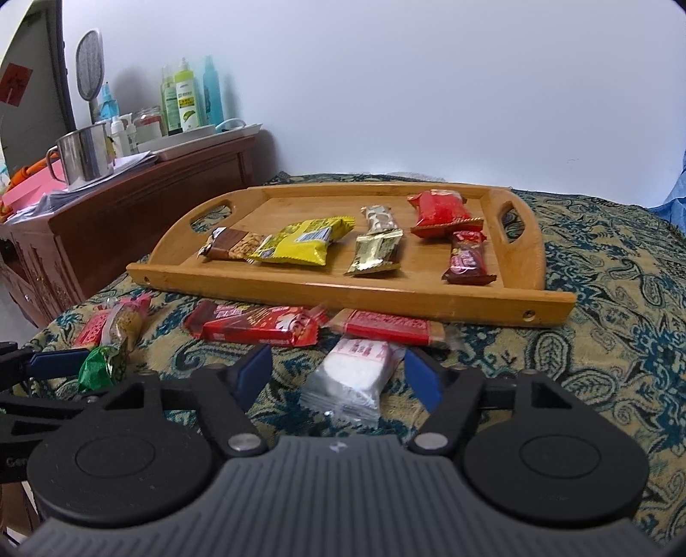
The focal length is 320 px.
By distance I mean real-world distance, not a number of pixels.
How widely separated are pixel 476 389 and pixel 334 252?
0.212m

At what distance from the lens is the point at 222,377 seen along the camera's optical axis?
0.090 metres

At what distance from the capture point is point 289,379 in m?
0.172

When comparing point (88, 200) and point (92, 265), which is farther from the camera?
point (92, 265)

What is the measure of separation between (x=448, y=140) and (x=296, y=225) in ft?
1.369

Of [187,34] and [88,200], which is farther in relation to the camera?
[187,34]

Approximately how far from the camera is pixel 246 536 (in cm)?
3.3

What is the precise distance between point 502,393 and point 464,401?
17mm

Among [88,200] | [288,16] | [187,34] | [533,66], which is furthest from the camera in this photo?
[187,34]

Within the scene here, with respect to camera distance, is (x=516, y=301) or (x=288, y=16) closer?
(x=516, y=301)

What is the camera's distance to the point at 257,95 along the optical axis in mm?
650

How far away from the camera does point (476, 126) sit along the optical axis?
52.5 centimetres

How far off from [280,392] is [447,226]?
187 mm

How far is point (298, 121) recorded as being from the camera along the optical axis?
25.67 inches

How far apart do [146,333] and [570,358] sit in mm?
303

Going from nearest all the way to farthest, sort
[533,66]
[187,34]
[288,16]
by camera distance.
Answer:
[533,66]
[288,16]
[187,34]

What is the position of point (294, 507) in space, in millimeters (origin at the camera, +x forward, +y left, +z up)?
(40, 7, -37)

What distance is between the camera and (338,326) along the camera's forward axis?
0.179 metres

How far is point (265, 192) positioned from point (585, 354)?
0.441m

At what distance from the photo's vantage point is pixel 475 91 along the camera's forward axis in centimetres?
49.2

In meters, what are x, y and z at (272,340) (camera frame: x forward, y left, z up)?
(0.191, 0.041, -0.042)

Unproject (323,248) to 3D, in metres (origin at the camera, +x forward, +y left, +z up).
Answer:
(0.253, 0.013, 0.020)

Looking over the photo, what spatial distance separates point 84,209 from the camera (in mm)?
308
